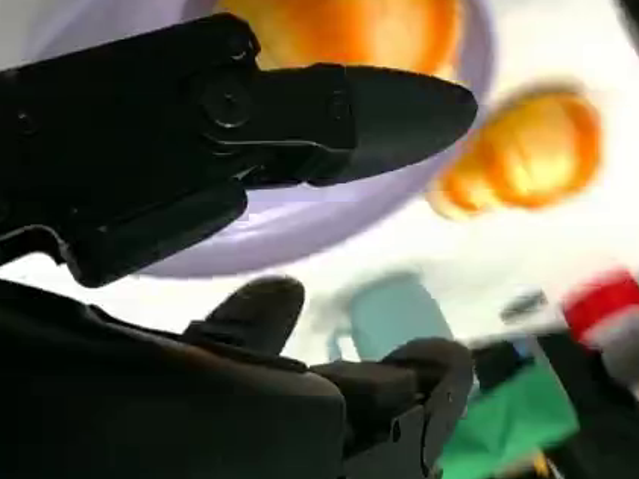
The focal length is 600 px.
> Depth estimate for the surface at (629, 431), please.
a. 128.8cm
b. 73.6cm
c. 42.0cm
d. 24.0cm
a. 128.8cm
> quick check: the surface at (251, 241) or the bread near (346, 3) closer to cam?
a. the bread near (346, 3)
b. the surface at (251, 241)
a. the bread near (346, 3)
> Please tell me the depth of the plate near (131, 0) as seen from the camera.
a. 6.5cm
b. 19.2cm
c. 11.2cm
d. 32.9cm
b. 19.2cm
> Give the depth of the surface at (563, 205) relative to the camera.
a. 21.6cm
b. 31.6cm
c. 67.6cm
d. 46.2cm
d. 46.2cm
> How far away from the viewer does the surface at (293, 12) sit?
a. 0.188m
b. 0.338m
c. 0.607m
a. 0.188m
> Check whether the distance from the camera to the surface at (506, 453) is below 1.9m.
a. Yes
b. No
a. Yes
